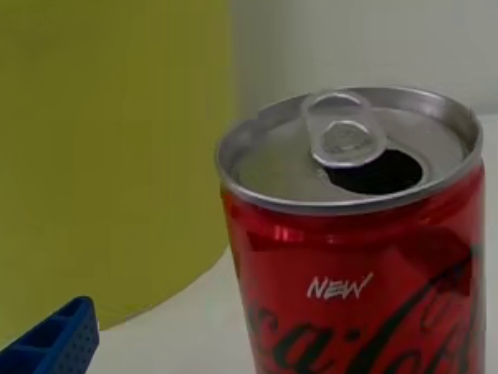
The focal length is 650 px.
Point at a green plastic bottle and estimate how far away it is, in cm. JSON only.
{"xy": [85, 50], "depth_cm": 20.3}
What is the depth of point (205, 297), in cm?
25.4
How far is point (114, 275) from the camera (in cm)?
23.7
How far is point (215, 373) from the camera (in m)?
0.22
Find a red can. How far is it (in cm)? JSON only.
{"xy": [358, 257], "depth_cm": 10.9}
